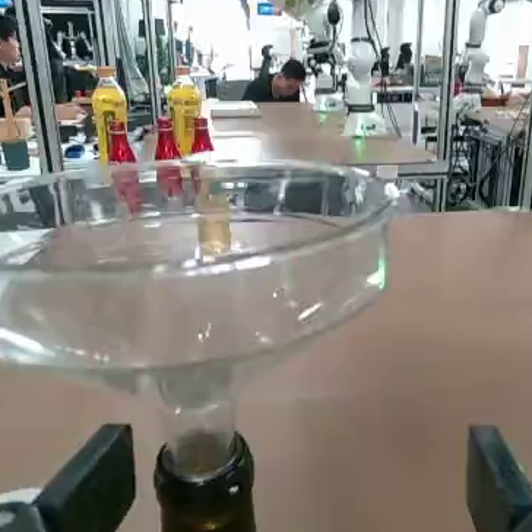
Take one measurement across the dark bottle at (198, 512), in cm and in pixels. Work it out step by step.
Actual size ≈ 2.7 cm
Edges: (162, 515), (254, 509)
Apparent size = √((254 − 162)² + (515 − 509)²) = 92 px
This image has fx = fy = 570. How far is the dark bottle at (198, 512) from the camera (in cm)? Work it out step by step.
Distance = focal length × actual size / apparent size = 570 × 2.7 / 92 = 16.7 cm
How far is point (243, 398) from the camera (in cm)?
69.3
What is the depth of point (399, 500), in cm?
53.6
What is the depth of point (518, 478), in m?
0.111
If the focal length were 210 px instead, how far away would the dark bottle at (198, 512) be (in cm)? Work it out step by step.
Distance = focal length × actual size / apparent size = 210 × 2.7 / 92 = 6.2 cm
